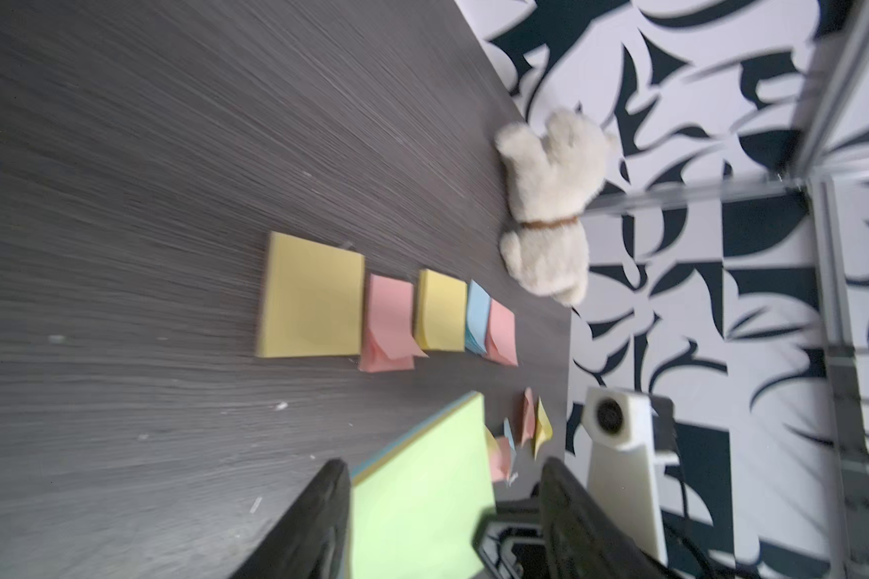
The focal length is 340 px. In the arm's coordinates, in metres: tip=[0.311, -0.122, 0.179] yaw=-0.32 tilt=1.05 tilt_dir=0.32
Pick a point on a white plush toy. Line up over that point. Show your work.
White plush toy: pixel (556, 166)
Where the gripper would land: (203, 399)
Gap right in the image ≈ 0.357 m
Gap up in the image ≈ 0.225 m
Image right, in the arm's axes = (cos(yaw), sin(yaw)) = (cos(-0.32), sin(-0.32)) = (0.949, -0.315)
Image up, in the arm's axes = (-sin(yaw), cos(yaw)) = (0.315, 0.949)
Move = gap right × image right + gap up × image up = 0.357 × (0.949, -0.315) + 0.225 × (0.315, 0.949) = (0.410, 0.101) m
Goal = tip + move = (0.311, -0.122) + (0.410, 0.101) = (0.721, -0.021) m
Length of the move = √(0.410² + 0.101²) = 0.422 m
Lined up before the move (within 0.02 m)? 0.422 ≥ 0.02, so no
